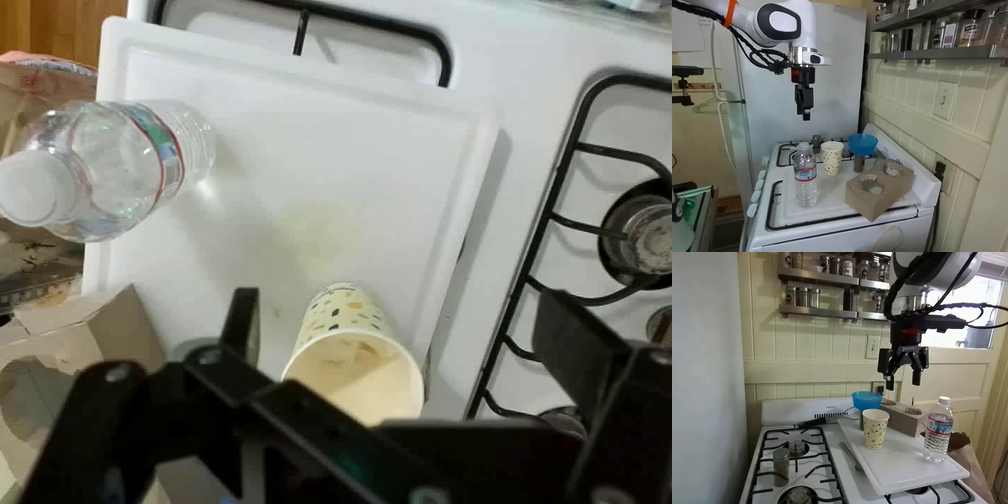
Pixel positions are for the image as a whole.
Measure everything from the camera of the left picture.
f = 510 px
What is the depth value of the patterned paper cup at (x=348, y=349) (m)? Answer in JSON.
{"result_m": 0.407}
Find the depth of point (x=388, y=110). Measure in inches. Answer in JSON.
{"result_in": 14.5}
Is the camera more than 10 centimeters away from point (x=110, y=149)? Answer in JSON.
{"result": true}
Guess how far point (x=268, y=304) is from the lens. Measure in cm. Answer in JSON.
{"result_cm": 41.0}
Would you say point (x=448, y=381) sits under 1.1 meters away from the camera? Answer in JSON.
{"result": true}
